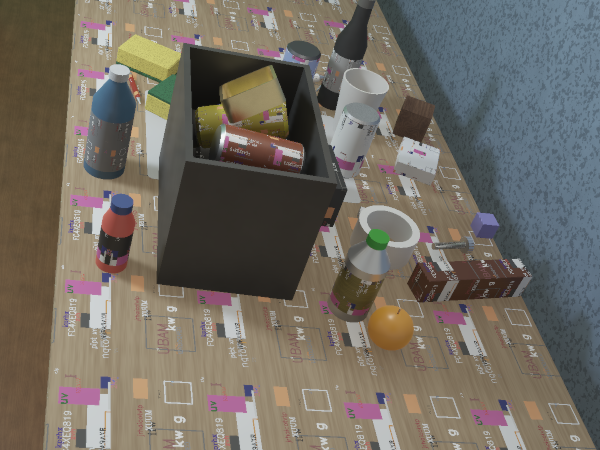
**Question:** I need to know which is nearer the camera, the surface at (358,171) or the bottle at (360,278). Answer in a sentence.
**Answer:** For the surface at (358,171) versus the bottle at (360,278), closer to the camera is the bottle at (360,278).

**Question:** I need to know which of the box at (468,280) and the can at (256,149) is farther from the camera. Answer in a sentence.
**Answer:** Depth comparison of the box at (468,280) and the can at (256,149): the farther is the box.

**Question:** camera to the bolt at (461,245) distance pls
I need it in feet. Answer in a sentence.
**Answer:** The camera sees the bolt at (461,245) at a depth of 4.7 ft.

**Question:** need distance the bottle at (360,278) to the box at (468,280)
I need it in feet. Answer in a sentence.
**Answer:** Measured point to point, the bottle at (360,278) and the box at (468,280) are 0.7 ft apart.

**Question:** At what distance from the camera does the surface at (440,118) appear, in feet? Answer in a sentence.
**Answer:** From the viewpoint of this photo, the surface at (440,118) is 6.7 ft away.

